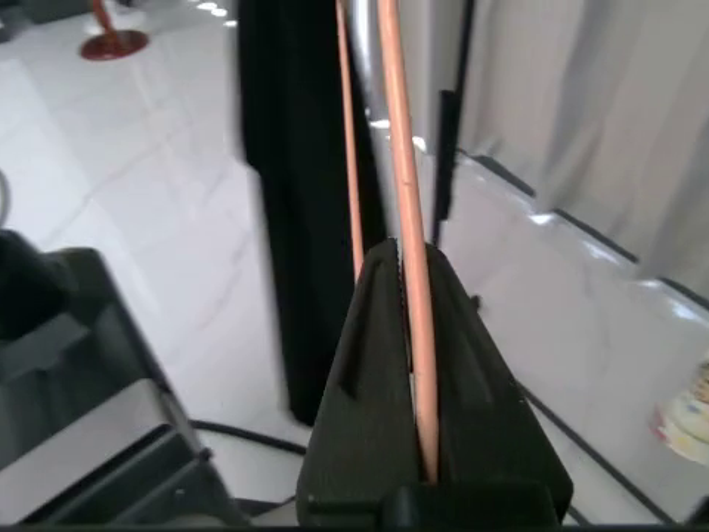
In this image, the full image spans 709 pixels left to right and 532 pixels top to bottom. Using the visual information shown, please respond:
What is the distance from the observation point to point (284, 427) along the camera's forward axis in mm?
1197

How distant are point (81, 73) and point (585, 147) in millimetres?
2550

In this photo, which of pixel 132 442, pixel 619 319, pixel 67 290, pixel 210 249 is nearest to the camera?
pixel 132 442

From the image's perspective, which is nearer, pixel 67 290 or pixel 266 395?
pixel 67 290

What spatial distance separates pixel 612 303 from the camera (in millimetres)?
1404

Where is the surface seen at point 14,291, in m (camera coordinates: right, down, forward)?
(-0.301, 0.023, 0.424)

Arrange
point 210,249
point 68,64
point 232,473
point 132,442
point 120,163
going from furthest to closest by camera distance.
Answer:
point 68,64, point 120,163, point 210,249, point 232,473, point 132,442

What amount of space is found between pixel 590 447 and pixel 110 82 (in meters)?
2.685

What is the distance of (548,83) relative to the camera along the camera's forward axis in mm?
1430

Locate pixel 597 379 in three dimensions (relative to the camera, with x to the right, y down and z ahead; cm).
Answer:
(64.5, 30.0, 124.7)

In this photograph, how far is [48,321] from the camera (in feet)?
1.467

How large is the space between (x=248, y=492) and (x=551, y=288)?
1.026 meters

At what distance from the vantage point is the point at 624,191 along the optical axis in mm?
1461

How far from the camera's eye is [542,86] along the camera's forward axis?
5.014 ft

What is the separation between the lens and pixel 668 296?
1.402 metres

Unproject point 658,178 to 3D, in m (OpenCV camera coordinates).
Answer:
(0.874, -0.253, 1.349)

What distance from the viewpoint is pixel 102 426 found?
38.4 centimetres

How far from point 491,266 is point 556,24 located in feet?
2.417

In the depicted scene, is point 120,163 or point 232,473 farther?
point 120,163

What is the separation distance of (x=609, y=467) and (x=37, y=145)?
248.2 cm

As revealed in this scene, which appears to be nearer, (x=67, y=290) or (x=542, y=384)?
(x=67, y=290)

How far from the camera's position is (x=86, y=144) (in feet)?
6.960

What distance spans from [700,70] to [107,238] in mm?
1849
